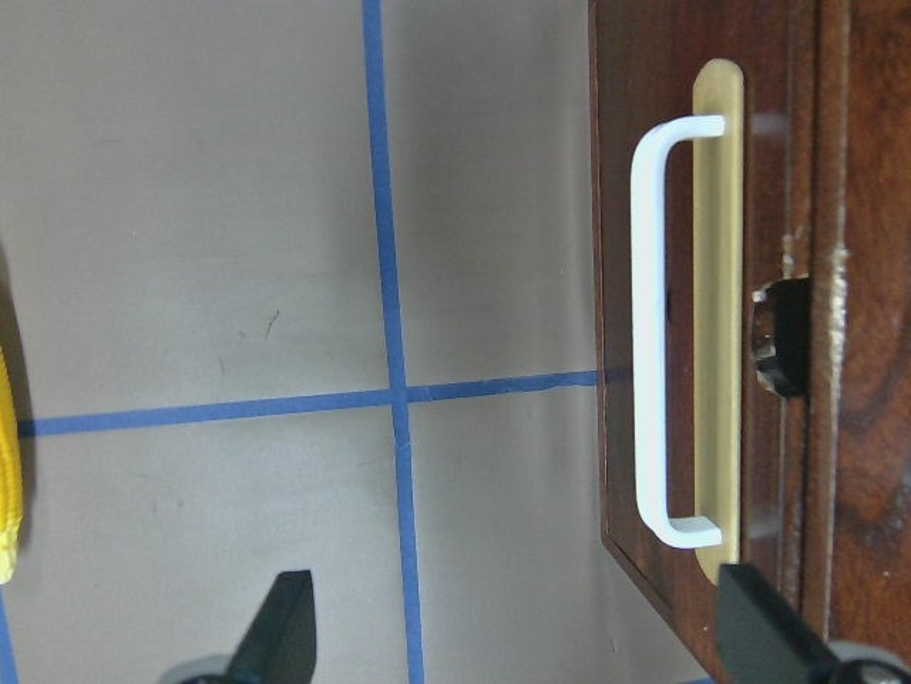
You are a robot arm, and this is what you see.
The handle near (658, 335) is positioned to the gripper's right.
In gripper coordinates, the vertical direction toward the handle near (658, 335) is up.
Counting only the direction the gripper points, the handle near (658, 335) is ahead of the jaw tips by 0.105 metres.
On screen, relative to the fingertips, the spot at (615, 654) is lower.
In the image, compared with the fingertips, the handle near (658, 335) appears higher.
